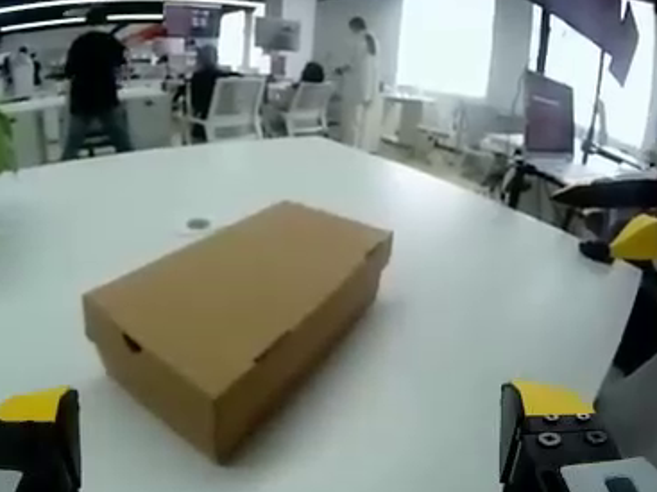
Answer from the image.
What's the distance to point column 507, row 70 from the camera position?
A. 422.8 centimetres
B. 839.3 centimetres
A
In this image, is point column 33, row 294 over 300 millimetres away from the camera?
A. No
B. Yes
B
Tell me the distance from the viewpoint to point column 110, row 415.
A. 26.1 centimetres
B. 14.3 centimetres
A
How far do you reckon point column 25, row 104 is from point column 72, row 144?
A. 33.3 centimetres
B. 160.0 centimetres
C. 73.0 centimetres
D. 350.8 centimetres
C
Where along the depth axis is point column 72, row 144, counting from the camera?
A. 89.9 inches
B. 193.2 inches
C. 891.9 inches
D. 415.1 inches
A
